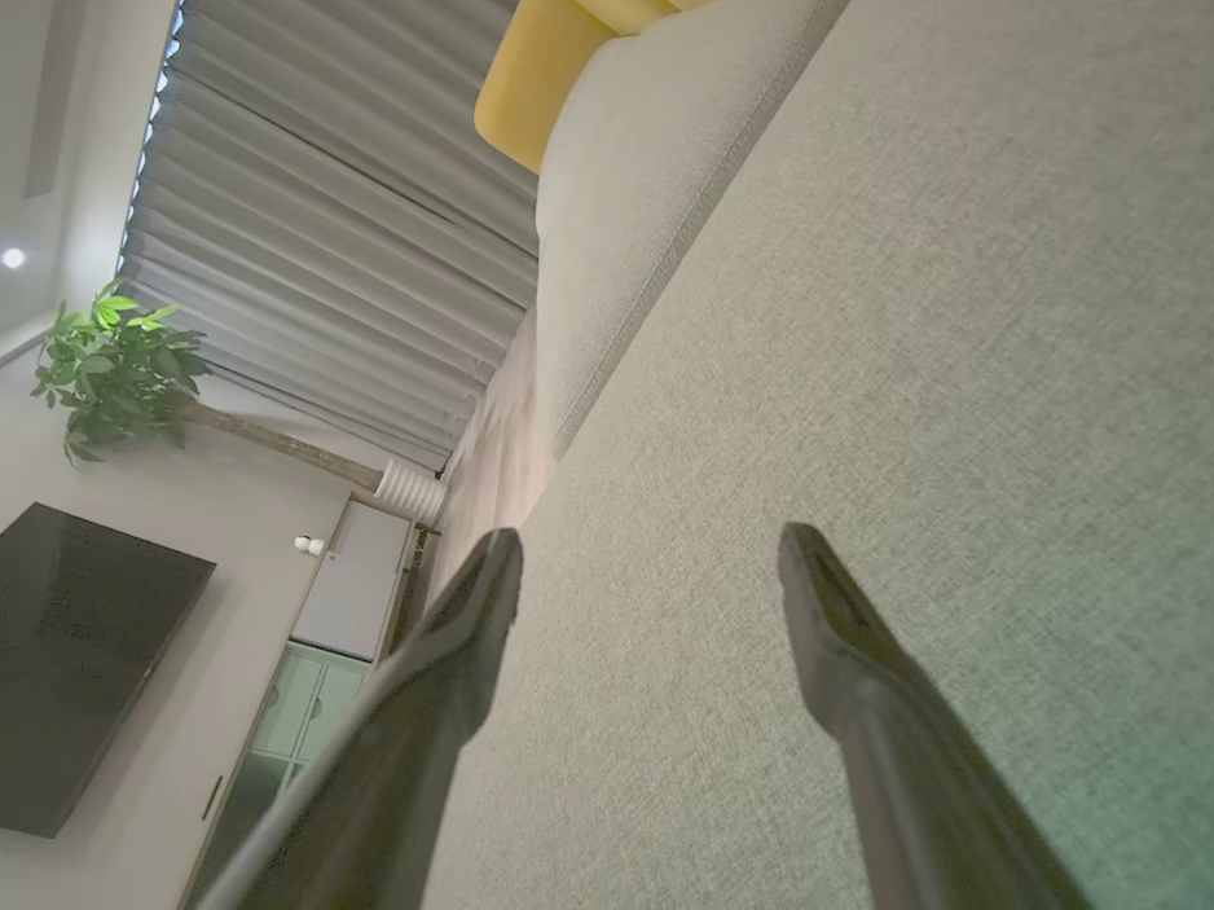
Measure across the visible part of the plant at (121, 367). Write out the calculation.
Physical size ~ 74.9 cm
Opposite edges: (36, 382), (198, 354)
Apparent size = sqrt((198 - 36)**2 + (382 - 354)**2) = 164 px
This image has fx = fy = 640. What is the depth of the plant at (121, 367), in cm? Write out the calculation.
Depth = focal length * physical size / apparent size = 640 * 74.9 / 164 = 292.3 cm
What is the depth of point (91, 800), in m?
1.990
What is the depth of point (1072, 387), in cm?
14.1
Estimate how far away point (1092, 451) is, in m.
0.133
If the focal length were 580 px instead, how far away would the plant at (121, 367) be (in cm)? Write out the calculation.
Depth = focal length * physical size / apparent size = 580 * 74.9 / 164 = 264.9 cm
